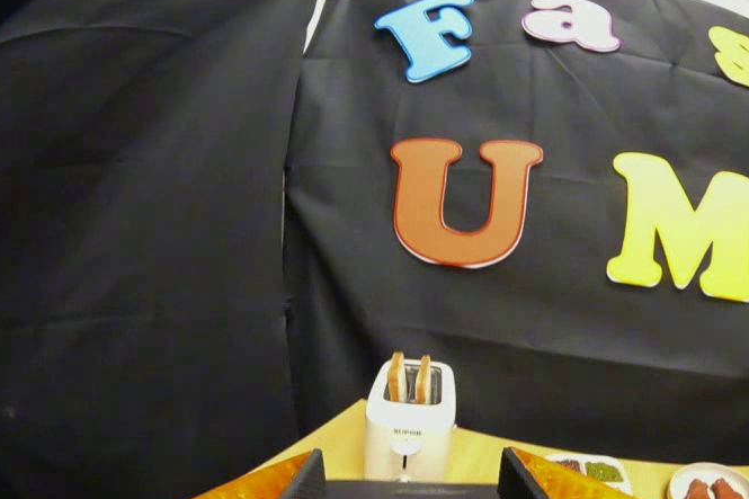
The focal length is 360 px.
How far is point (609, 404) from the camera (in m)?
0.599
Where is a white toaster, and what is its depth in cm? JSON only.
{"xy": [409, 426], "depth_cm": 40.1}
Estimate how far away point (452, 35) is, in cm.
60.9
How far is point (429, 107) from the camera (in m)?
0.649
